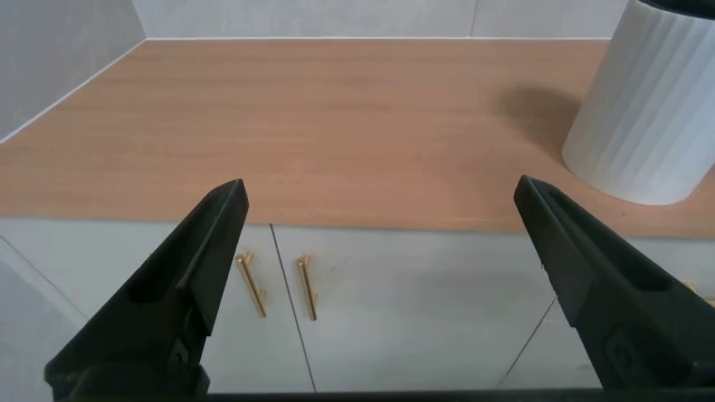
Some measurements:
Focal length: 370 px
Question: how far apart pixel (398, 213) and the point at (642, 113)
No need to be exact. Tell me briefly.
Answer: approx 270 millimeters

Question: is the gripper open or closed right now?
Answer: the gripper is open.

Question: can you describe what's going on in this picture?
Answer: a wrist camera looks out over a mostly bare wooden countertop with pale cabinet doors and brass-colored handles below it. a white ridged container with a dark top stands on the right side of the counter, and grey wall panels run along the back. two black gripper fingers reach in from the bottom left and right.

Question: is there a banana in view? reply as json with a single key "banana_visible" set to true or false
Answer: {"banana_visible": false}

